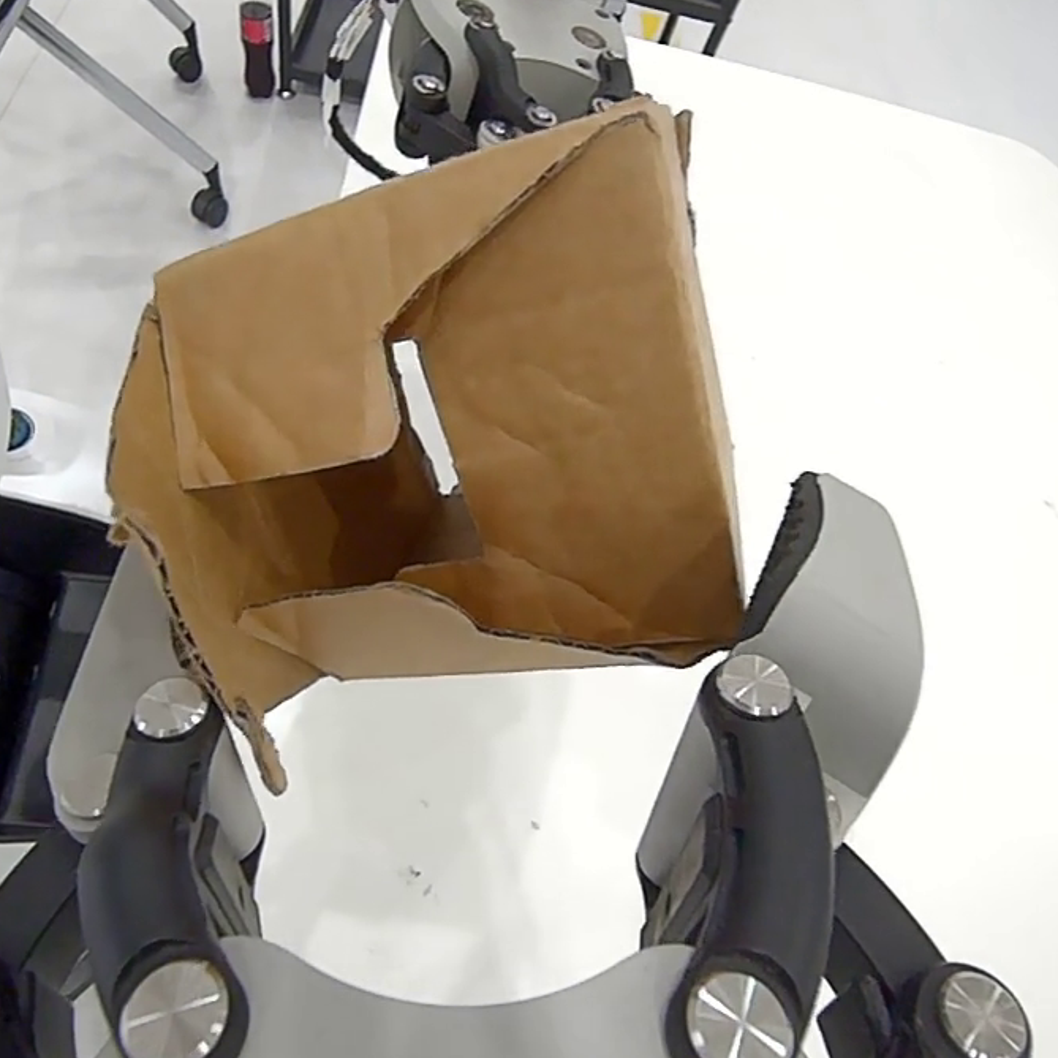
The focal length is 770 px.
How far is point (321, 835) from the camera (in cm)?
31.1
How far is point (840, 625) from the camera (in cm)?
8.9
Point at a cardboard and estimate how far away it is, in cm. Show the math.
Position in the image: (571, 503)
Edges: (360, 193), (506, 669)
Size in the image = sqrt((506 - 360)**2 + (669 - 193)**2) = 498 px
Actual size ~ 7.7 cm
Depth = focal length * actual size / size in the image = 770 * 7.7 / 498 = 11.9 cm
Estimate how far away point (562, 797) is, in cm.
33.3
